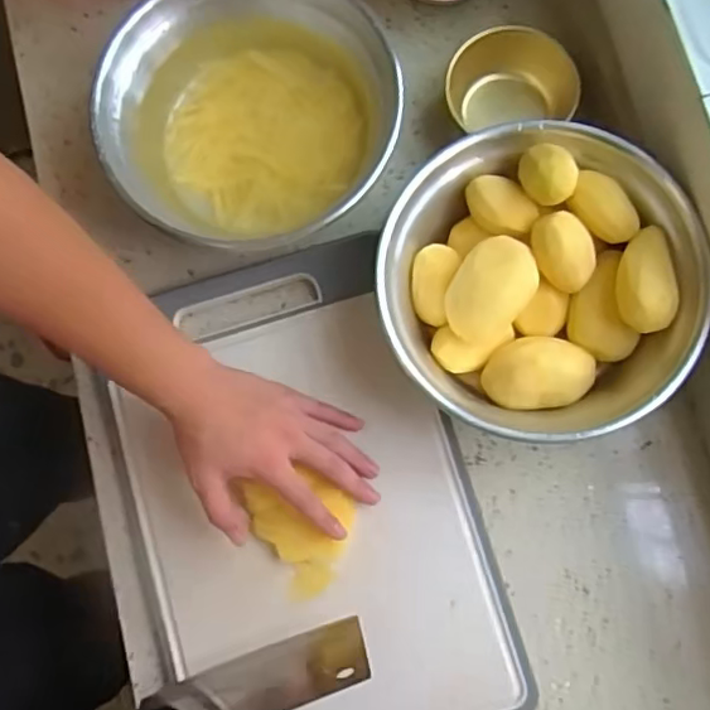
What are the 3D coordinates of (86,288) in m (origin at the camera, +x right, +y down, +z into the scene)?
(-0.165, -0.041, 0.439)

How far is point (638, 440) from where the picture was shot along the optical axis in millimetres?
597

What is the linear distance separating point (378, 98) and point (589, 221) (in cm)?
21.6

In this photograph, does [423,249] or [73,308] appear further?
[423,249]

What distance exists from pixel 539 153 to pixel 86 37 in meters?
0.455

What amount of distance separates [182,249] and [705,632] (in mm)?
556

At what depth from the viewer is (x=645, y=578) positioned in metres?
0.574

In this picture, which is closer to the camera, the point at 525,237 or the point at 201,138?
the point at 525,237

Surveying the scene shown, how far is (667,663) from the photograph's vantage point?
0.564m

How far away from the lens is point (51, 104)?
2.274 ft

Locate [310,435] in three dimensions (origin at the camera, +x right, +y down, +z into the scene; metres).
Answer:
(-0.035, 0.065, 0.568)

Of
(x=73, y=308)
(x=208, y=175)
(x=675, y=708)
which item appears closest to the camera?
(x=73, y=308)

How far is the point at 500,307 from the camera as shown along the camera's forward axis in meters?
0.561

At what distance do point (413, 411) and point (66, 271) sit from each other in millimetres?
307

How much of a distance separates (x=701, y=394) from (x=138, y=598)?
1.638 ft

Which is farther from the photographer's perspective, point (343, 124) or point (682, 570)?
point (343, 124)

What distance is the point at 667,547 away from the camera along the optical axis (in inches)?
22.65

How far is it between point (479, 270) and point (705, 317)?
0.173 meters

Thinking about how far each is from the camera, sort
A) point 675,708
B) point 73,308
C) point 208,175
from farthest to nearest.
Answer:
point 208,175 > point 675,708 > point 73,308

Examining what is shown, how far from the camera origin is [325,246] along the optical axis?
63.4cm

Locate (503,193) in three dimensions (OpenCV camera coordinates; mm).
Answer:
(123, -133, 585)

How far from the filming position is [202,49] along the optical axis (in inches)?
26.33

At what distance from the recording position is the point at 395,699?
22.21 inches
